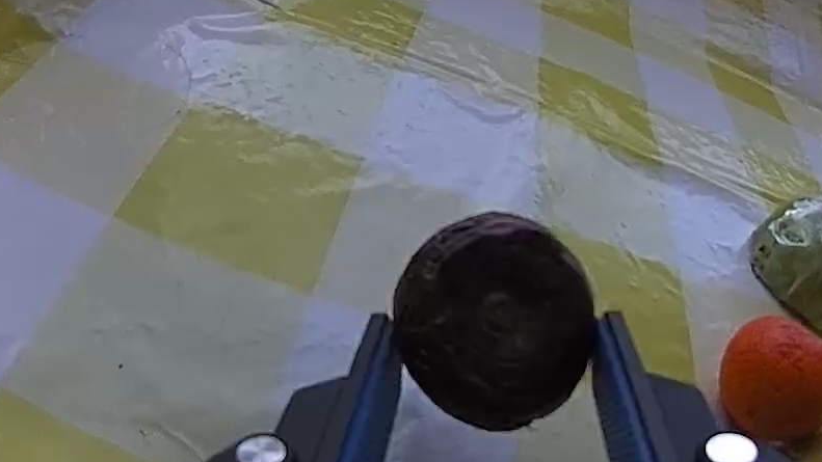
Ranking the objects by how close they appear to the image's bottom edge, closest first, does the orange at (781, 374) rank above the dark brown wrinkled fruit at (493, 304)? Yes
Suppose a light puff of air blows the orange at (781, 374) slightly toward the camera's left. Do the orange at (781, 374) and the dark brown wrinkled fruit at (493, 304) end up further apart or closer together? Closer together
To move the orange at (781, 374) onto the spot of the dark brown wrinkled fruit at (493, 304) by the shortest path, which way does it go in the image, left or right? Left
